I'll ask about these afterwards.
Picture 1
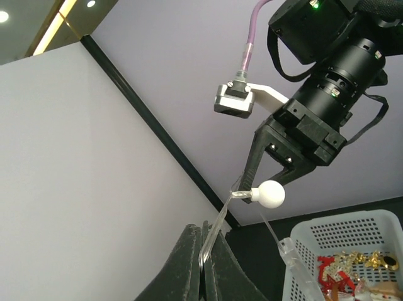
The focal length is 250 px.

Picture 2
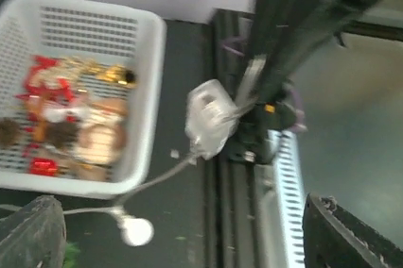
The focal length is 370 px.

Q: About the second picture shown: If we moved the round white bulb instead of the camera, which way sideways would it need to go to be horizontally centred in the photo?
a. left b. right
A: b
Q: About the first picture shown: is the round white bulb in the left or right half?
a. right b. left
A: a
